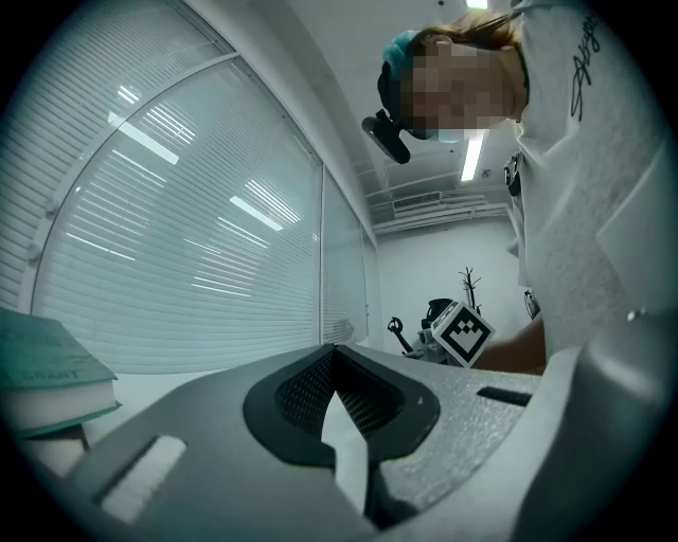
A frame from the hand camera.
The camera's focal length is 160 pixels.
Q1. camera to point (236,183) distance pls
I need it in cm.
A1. That's 53.3 cm.

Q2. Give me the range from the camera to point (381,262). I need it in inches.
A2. Approximately 131.9 in.

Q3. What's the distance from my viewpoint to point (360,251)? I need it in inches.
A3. Roughly 81.0 in.

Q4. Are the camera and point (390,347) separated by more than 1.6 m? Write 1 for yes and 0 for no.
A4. 1

